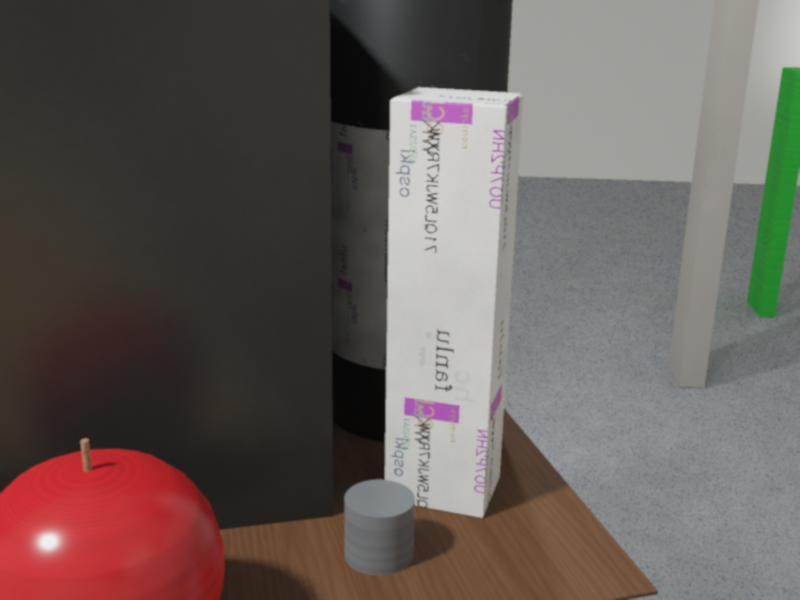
distance between the cylinder @ 379,527 and the box @ 450,291 (cm) = 9.6
distance between pixel 74,314 and pixel 110,275 (cm) = 2.0
distance between pixel 758,261 and pixel 385,104 (cm) = 292.0
distance between pixel 426,475 and pixel 315,125 (cm) = 15.8
depth reading for the box @ 450,291 (cm) = 37.7
the cylinder @ 379,527 depth (cm) = 36.1
